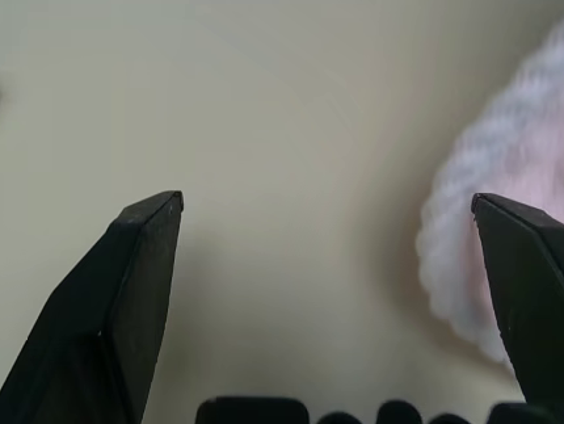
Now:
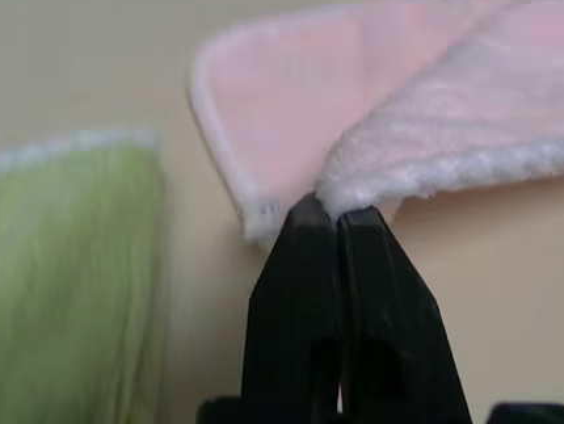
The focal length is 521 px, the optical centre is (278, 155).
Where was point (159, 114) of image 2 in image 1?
[16, 31]
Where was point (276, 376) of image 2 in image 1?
on the gripper
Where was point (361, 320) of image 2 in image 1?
on the gripper
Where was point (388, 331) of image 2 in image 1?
on the gripper
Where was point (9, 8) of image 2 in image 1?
out of view
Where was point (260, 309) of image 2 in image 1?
on the gripper
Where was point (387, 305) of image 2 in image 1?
on the gripper
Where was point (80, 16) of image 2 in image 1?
out of view
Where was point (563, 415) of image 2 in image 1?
on the gripper
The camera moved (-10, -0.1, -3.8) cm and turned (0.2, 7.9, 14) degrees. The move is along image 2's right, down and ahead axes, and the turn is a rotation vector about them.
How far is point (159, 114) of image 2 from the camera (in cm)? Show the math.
Same point in image 1: (16, 31)
Lens distortion: small
With the camera's turn undone = (16, 31) rotated by (-0.2, -7.9, -14) degrees = (-106, 104)
Shift in x = -106 - 159 = -265 px
Pixels from centre = -106 - 278 = -384 px
Depth = (focal length * move right - pixels from centre * move ahead) / shift = (521 * (-10) - (-384) * (-3.8)) / (-265) = (-5210 - 1459.2) / (-265) = -6669.2 / (-265) = 25.2 cm
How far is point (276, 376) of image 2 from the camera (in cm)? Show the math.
Same point in image 1: it moves with the camera, so can't triangulate
Depth by eye: about 7.0 cm
